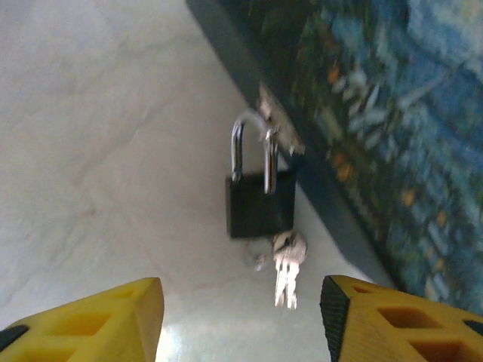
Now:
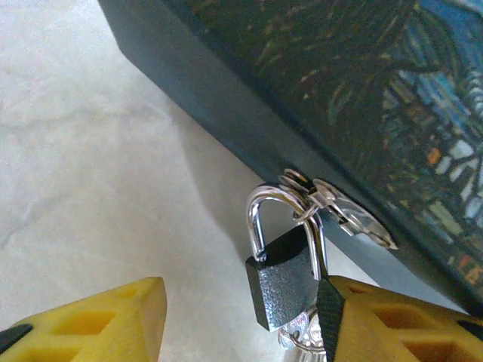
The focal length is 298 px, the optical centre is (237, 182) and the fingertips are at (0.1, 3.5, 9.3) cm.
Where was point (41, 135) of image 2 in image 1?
[153, 57]
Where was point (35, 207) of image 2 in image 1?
[151, 109]
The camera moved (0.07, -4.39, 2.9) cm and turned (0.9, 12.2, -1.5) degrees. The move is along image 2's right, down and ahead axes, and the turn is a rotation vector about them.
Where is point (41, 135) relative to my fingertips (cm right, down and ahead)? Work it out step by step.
Match in image 1: (153, 57)
Lens distortion: small
Corrected for the turn = (153, 57) rotated by (-0.9, -12.2, 1.5) degrees = (84, 49)
Parallax in y = 49 - 135 = -86 px
Pixels from centre = 49 - 182 = -133 px
Depth = (focal length × move down - pixels from centre × move ahead) / parallax = (298 × (-4.39) - (-133) × 2.9) / (-86) = (-1308.22 - (-385.7)) / (-86) = -922.52 / (-86) = 10.7 cm
Right of the camera = (x - centre x) × depth / focal length = (41 - 237) × 10.7 / 298 = -7.0 cm
Down from the camera = (y - centre y) × depth / focal length = (135 - 182) × 10.7 / 298 = -1.7 cm
From the fingertips = (right, down, depth) - fingertips = (-7.0, -1.7, 10.7) - (0.1, 3.5, 9.3) = (-7.1, -5.2, 1.4) cm
Between the fingers? no
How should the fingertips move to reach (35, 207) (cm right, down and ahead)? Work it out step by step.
Match in image 1: (151, 109)
Lens distortion: small
Corrected for the turn = (151, 109) rotated by (-0.9, -12.2, 1.5) degrees = (79, 104)
Parallax in y = 104 - 207 = -103 px
Pixels from centre = 104 - 182 = -78 px
Depth = (focal length × move down - pixels from centre × move ahead) / parallax = (298 × (-4.39) - (-78) × 2.9) / (-103) = (-1308.22 - (-226.2)) / (-103) = -1082.02 / (-103) = 10.5 cm
Right of the camera ≈ -7.3 cm
Down from the camera ≈ 0.9 cm
From the fingertips = (right, down, depth) - fingertips = (-7.3, 0.9, 10.5) - (0.1, 3.5, 9.3) = (-7.4, -2.6, 1.2) cm
Between the fingers? no
